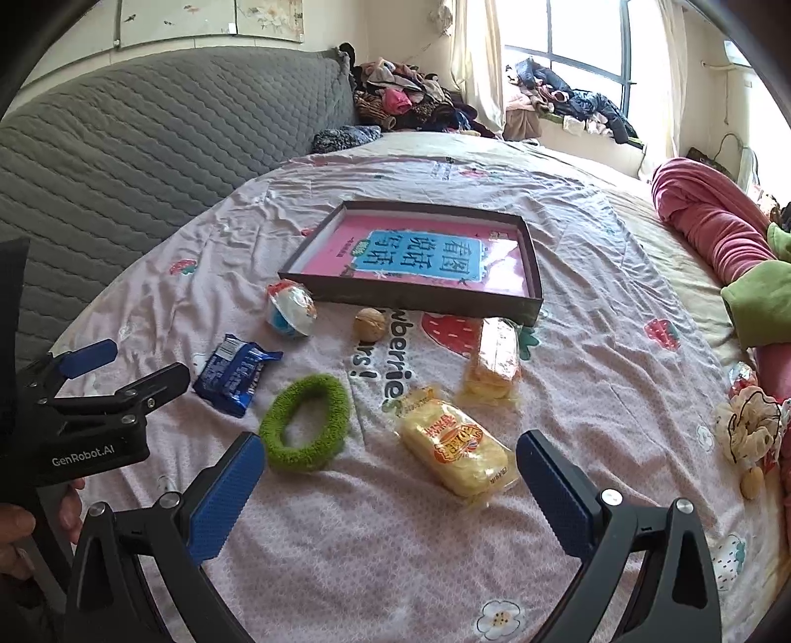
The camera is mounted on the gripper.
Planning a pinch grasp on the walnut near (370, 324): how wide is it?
Around 3.3 centimetres across.
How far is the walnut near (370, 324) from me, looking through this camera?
28.7 centimetres, roughly.
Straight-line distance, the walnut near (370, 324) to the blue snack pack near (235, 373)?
About 13.3 centimetres.
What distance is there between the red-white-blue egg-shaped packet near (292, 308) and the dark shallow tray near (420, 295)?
Just about 13.2 centimetres.
